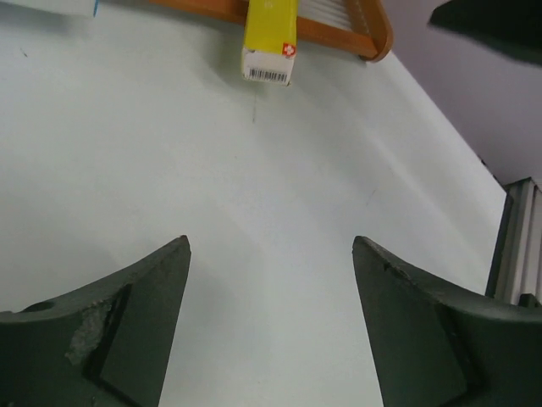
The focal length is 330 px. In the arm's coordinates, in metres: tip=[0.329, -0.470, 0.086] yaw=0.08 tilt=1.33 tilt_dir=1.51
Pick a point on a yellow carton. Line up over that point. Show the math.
Yellow carton: pixel (269, 50)
Going straight down, the gripper lands at: (210, 276)
Offset right in the image ≈ 0.012 m
Offset up in the image ≈ 0.150 m
Image right, in the arm's axes = (cos(yaw), sin(yaw)) = (cos(0.08), sin(0.08)) = (0.997, 0.080)
Image up, in the arm's axes = (-sin(yaw), cos(yaw)) = (-0.080, 0.997)
Move = offset right * image right + offset up * image up = 0.012 * (0.997, 0.080) + 0.150 * (-0.080, 0.997) = (0.000, 0.151) m
Target = tip + move = (0.329, -0.470) + (0.000, 0.151) = (0.329, -0.319) m
Distance to move = sqrt(0.000^2 + 0.151^2) = 0.151 m
Lined up already (within 0.02 m)? 0.151 >= 0.02, so no
